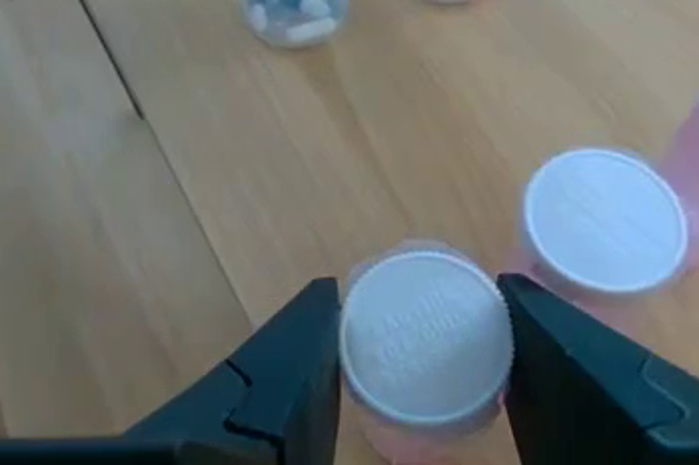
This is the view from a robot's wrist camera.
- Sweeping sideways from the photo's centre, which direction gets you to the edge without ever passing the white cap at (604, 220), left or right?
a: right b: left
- b
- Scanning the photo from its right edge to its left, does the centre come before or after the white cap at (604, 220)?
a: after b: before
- a
